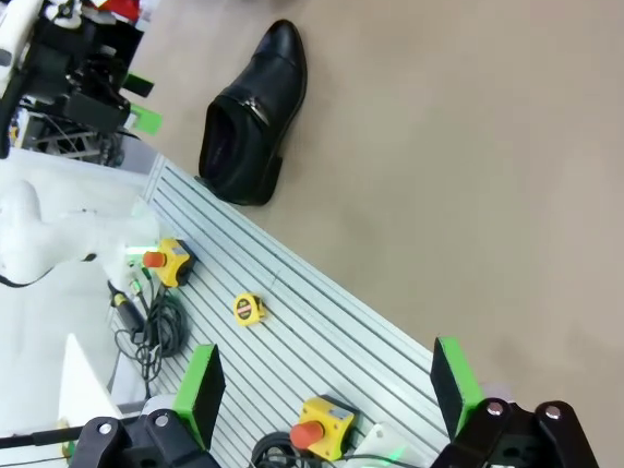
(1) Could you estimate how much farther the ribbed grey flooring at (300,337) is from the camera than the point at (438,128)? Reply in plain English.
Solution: Approximately 25.6 cm.
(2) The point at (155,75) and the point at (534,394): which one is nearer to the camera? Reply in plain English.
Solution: It looks like the point at (534,394) is nearer.
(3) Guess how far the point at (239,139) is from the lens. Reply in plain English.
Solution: The point at (239,139) sits about 47.1 cm away.
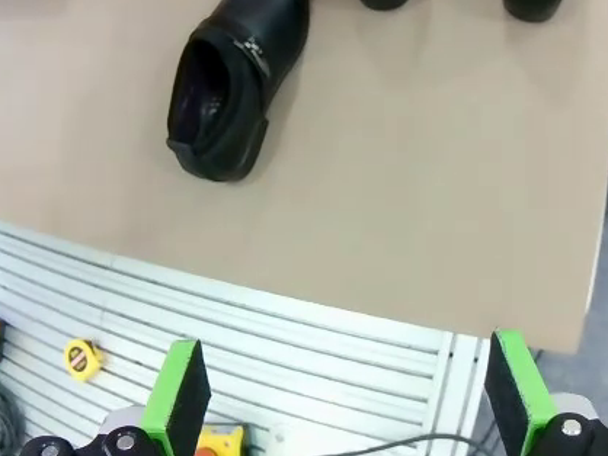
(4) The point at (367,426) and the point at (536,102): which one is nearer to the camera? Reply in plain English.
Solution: It looks like the point at (536,102) is nearer.
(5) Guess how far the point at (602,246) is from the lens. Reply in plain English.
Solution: The point at (602,246) sits about 119.7 cm away.
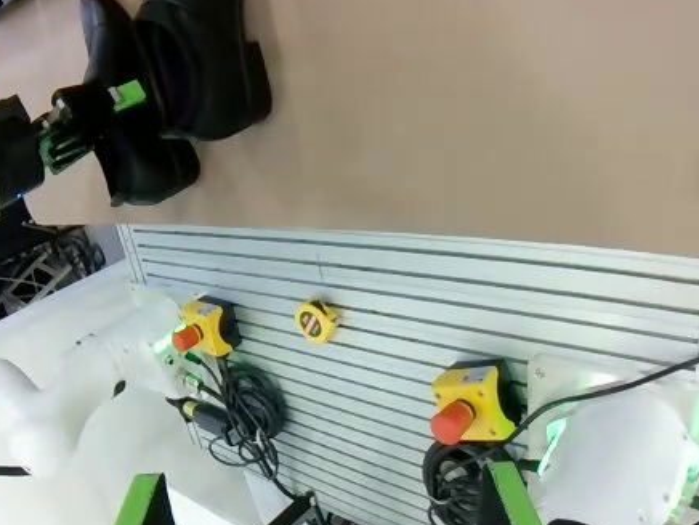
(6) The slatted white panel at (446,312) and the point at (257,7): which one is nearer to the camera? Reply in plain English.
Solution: It looks like the point at (257,7) is nearer.
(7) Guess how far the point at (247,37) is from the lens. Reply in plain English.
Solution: The point at (247,37) sits about 50.3 cm away.
